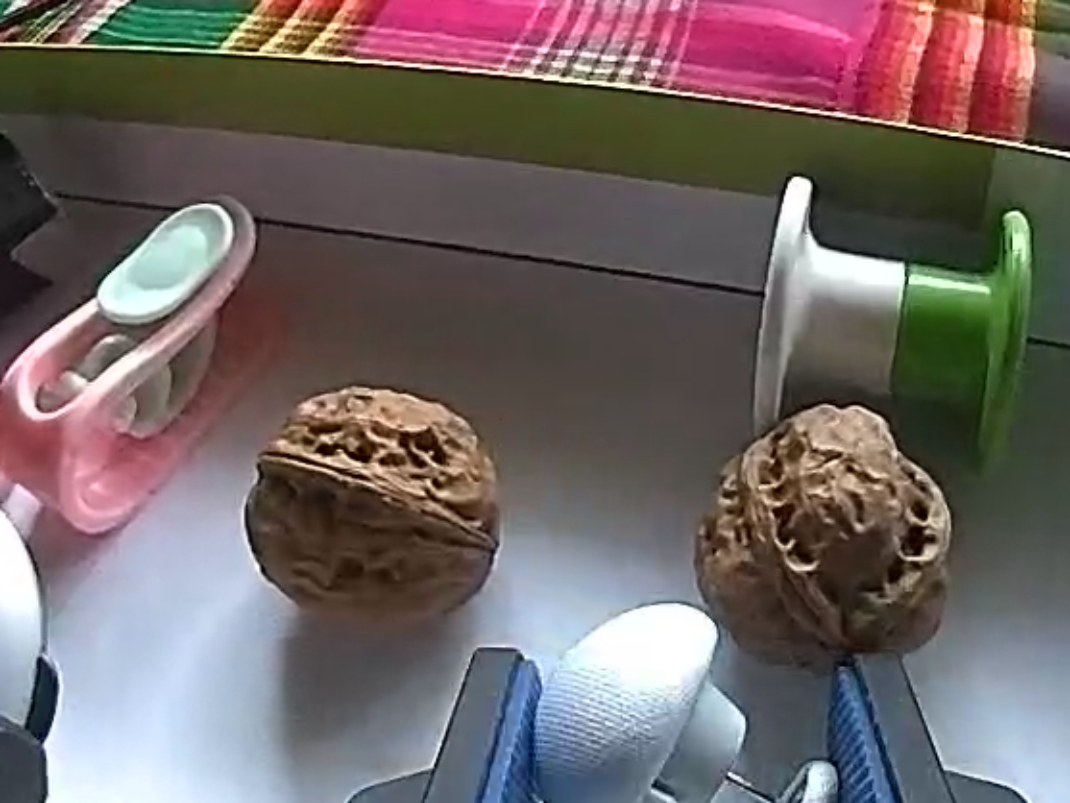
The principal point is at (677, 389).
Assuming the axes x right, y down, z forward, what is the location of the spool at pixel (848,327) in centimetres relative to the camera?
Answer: (2.0, -0.7, 13.6)
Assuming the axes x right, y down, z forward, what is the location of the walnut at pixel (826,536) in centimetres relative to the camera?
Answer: (1.6, 1.5, 12.0)
